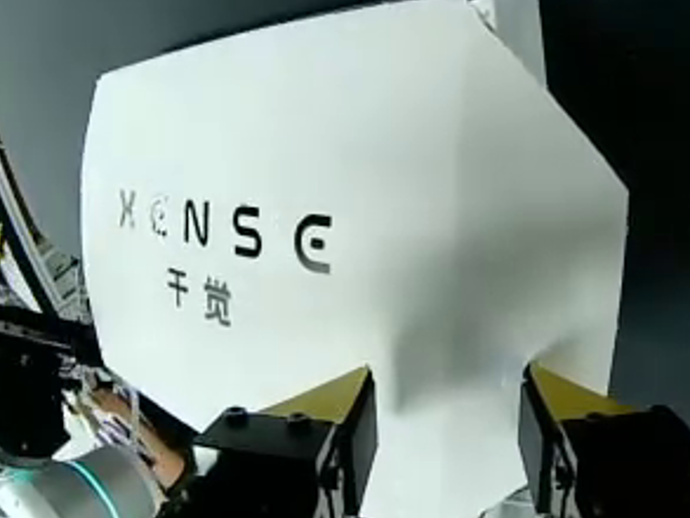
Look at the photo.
* **the spot at (309,231) range from camera:** 5 inches
* **depth of the spot at (410,151):** 4 inches
* **distance between the spot at (227,290) and the spot at (309,231):** 2 inches
* **measured depth of the spot at (271,41):** 5 inches
* **line length the spot at (271,41) to the spot at (559,161):** 3 inches
